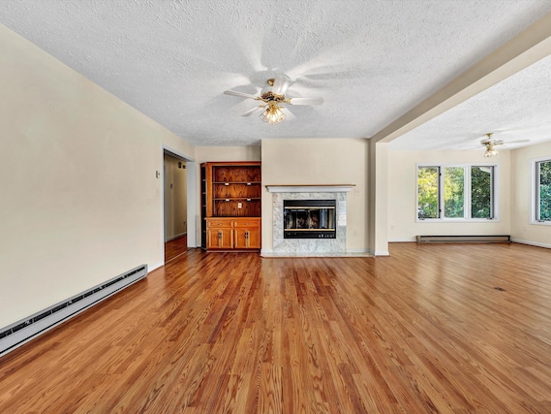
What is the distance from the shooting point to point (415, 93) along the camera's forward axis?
3.18 meters

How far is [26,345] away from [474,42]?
15.4 feet

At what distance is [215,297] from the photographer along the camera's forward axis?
10.1 ft

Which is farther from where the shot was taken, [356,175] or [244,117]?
[356,175]

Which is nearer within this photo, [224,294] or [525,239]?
[224,294]

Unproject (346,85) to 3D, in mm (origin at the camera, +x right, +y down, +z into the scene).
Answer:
(861, -1476, 2950)

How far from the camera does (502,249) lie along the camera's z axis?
6.03m

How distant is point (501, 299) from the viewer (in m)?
2.95

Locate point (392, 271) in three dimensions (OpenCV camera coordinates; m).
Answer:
(2.02, 1.12, 4.16)

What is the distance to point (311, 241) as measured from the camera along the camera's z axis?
222 inches

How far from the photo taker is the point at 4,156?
198 cm

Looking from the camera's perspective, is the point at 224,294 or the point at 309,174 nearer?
the point at 224,294

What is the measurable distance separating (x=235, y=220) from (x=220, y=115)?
2.63m

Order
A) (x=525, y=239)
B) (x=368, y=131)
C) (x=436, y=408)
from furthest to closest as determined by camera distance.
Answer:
(x=525, y=239) > (x=368, y=131) > (x=436, y=408)

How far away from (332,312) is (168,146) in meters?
4.20

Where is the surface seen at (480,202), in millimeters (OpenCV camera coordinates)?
(6161, -145, 7239)

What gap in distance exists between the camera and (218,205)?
6458 millimetres

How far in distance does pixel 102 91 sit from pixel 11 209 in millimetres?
1797

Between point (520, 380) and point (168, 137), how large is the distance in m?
5.59

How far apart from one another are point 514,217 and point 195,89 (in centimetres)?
907

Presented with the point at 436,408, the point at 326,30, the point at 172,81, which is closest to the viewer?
the point at 436,408

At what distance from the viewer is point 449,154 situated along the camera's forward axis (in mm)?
7190

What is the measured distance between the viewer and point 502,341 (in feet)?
6.77
